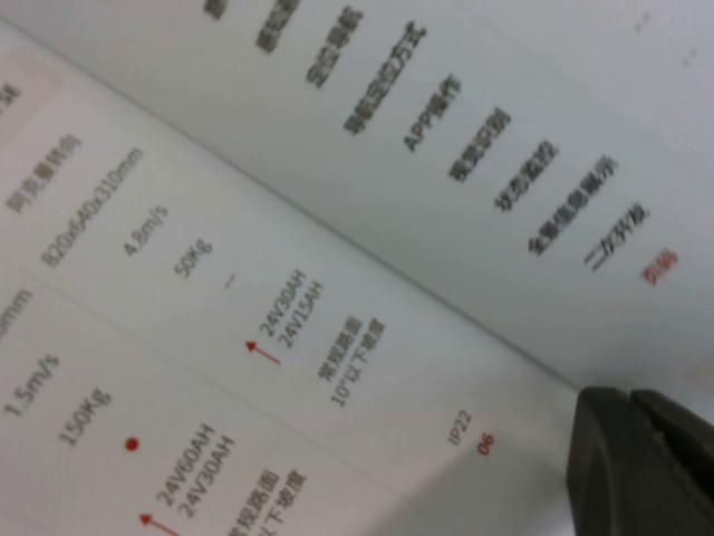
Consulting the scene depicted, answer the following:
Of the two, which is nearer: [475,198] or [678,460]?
[678,460]

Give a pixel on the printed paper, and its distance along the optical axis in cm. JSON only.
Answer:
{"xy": [223, 280], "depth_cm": 11.5}

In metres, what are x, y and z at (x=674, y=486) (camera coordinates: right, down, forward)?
(0.035, 0.022, 0.074)

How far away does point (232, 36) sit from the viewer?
0.120 m

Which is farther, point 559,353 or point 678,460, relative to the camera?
point 559,353

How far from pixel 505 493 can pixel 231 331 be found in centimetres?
5.2

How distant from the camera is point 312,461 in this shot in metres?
0.109

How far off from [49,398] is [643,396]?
0.092 m

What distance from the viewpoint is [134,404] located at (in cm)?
10.4

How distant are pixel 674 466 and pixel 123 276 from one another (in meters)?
0.082

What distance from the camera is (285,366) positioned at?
4.51 inches

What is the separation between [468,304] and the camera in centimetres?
12.5

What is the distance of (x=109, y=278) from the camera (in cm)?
10.7

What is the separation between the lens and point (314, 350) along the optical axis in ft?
0.381

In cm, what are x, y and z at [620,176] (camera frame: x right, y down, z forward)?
(4.9, -2.0, 12.5)

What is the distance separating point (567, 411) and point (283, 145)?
74 mm

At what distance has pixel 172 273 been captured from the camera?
110 millimetres
